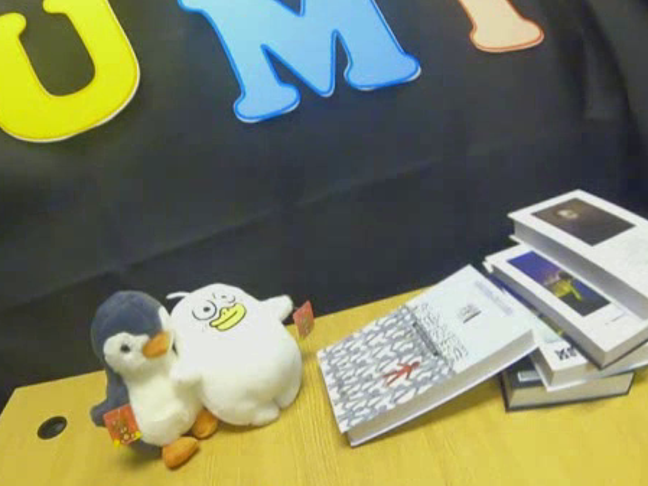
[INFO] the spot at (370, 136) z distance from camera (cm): 84.9
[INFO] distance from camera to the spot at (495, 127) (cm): 89.3
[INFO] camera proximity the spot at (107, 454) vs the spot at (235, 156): spot at (107, 454)
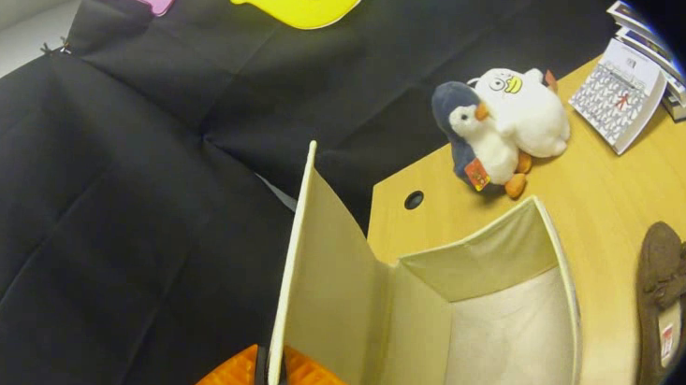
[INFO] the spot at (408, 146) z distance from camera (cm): 90.5
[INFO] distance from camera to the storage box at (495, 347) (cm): 32.4
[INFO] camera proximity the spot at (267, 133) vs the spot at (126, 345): spot at (126, 345)
